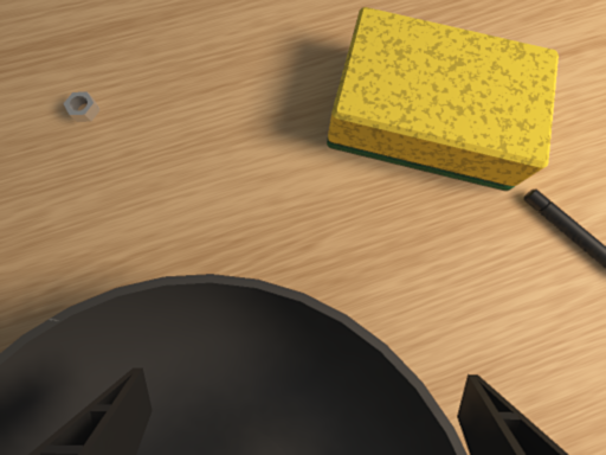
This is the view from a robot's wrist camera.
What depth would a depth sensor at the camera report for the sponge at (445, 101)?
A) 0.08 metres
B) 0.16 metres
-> B
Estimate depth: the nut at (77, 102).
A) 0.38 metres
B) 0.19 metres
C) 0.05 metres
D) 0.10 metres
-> B
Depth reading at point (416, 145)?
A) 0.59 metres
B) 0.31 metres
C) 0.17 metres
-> C
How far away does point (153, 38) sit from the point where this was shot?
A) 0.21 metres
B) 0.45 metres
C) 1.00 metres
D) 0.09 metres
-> A
